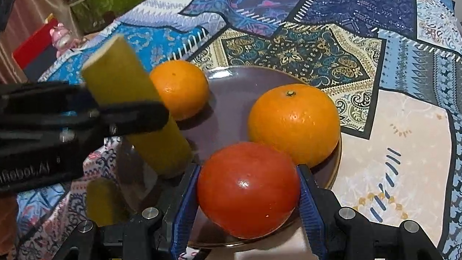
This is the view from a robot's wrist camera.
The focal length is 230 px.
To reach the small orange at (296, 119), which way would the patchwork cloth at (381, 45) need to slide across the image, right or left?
Left
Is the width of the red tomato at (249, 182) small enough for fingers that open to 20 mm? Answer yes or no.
No
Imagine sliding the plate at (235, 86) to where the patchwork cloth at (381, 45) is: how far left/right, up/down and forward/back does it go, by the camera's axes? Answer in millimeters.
Right: 200 mm, up: 67 mm, forward: 25 mm
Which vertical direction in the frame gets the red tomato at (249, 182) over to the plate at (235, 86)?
Up
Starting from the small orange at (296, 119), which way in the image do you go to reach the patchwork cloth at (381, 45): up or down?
Up
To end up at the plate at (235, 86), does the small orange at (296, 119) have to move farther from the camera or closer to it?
Farther
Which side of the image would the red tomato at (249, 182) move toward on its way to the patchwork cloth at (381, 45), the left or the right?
Right
